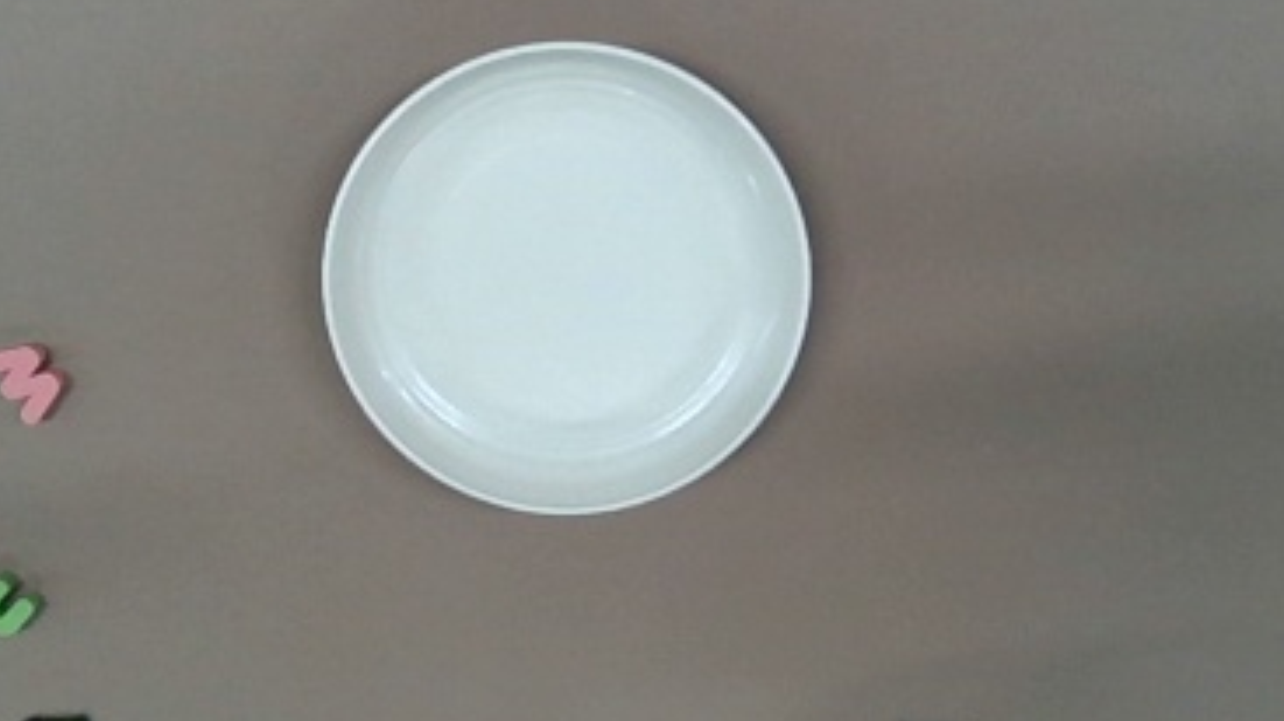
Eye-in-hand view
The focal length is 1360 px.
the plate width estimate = 199 mm
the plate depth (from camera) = 571 mm
